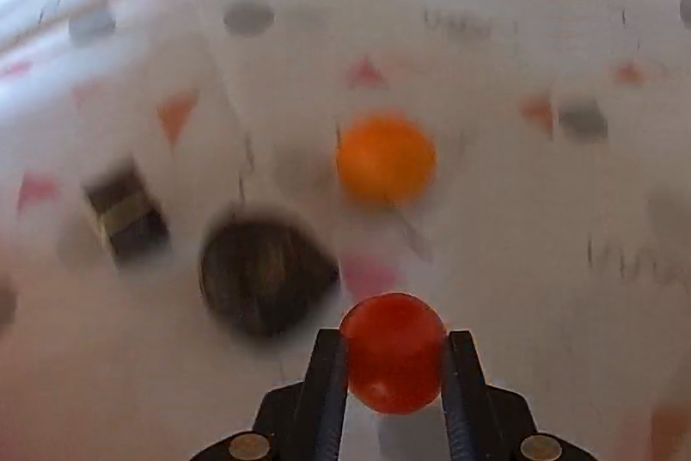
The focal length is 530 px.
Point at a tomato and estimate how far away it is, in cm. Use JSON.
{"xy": [397, 335], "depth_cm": 12.2}
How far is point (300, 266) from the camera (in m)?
0.185
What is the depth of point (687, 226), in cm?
23.6
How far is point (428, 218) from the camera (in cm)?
22.8
